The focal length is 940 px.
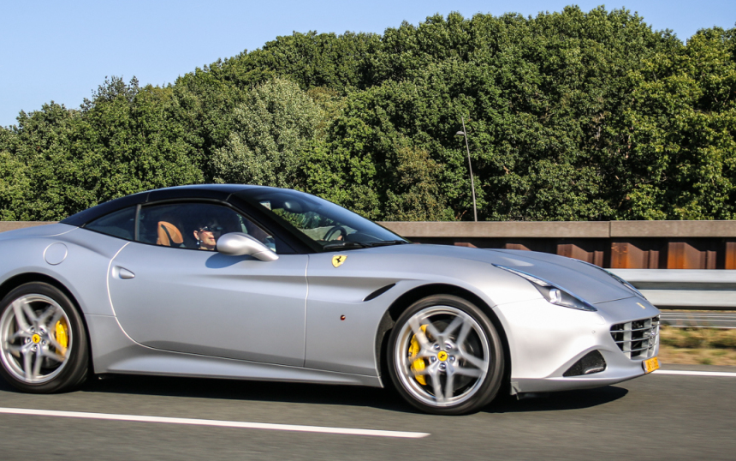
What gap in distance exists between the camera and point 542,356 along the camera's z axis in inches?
199

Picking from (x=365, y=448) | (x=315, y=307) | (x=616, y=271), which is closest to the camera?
(x=365, y=448)

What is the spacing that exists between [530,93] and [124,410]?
5468cm

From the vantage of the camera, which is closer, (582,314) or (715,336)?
(582,314)

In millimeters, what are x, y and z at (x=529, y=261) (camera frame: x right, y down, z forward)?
(972, 187, 5699)

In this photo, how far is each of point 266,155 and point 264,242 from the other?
200ft

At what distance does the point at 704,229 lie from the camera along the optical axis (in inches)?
444

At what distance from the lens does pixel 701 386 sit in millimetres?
6226

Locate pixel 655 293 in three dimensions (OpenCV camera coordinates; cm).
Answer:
(241, 52, 794)

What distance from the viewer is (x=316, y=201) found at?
647 centimetres

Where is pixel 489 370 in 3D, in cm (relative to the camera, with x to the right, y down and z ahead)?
(65, 76, 514)

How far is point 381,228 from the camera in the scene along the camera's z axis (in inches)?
259

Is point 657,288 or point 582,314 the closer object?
point 582,314

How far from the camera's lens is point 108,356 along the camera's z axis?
232 inches

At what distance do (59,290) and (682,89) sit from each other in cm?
4367

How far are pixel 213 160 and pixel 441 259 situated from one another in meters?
64.2

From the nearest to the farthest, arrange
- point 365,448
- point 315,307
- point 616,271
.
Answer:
point 365,448, point 315,307, point 616,271

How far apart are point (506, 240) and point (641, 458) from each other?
315 inches

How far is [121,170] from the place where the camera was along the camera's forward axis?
68862 mm

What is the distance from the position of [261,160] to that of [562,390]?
61313mm

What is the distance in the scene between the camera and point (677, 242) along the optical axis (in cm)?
1148

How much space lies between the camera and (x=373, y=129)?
6207cm

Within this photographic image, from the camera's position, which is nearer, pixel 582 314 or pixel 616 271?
pixel 582 314
